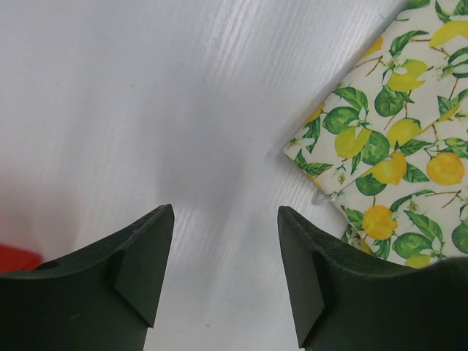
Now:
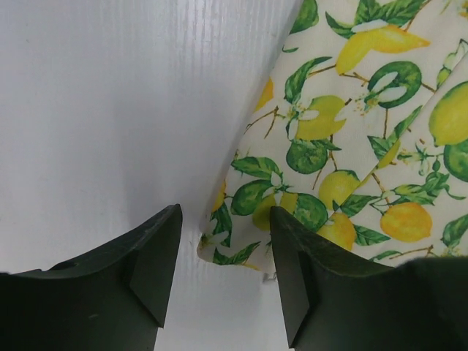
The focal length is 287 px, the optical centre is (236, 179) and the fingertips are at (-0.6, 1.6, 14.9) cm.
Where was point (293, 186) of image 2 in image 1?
[371, 124]
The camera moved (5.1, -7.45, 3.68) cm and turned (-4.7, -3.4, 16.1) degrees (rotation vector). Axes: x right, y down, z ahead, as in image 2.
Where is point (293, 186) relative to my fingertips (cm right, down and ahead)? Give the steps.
Match in image 1: (371, 124)
Lens distortion: small
Without the rotation = (371, 124) rotated by (4.7, 3.4, -16.1) degrees = (371, 57)
Shift in y = 57 − 186 = -129 px
Pixels from centre = 57 − 179 = -122 px
Depth = (focal length × move down − pixels from centre × move ahead) ÷ shift = (287 × (-7.45) − (-122) × 3.68) ÷ (-129) = (-2138.15 − (-448.96)) ÷ (-129) = -1689.19 ÷ (-129) = 13.1 cm
Right of the camera = (x − centre x) × depth ÷ focal length = (293 − 236) × 13.1 ÷ 287 = 2.6 cm
Down from the camera = (y − centre y) × depth ÷ focal length = (186 − 179) × 13.1 ÷ 287 = 0.3 cm
From the fingertips = (right, down, depth) − fingertips = (2.6, 0.3, 13.1) − (-0.6, 1.6, 14.9) = (3.2, -1.3, -1.8) cm
Is that point where the fingertips would close? no
